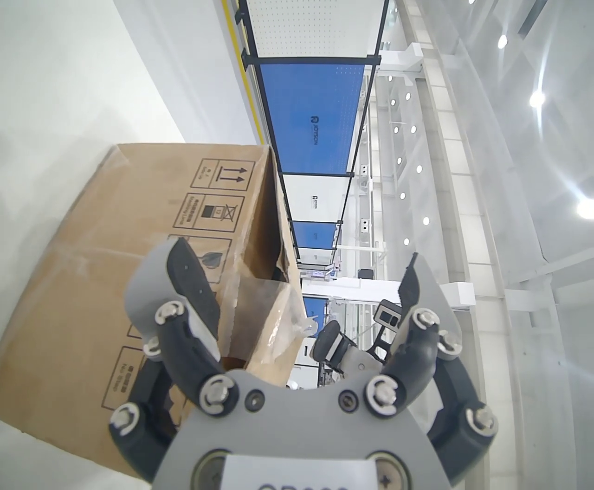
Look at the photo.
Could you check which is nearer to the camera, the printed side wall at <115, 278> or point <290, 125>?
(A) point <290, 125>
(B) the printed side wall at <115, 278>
B
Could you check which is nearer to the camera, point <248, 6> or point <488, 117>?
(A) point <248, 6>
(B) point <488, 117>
A
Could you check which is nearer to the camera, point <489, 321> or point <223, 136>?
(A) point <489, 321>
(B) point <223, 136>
B
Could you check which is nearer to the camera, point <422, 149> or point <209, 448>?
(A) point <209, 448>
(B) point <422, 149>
A
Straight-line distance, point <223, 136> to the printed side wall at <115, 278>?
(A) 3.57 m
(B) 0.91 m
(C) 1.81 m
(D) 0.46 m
C
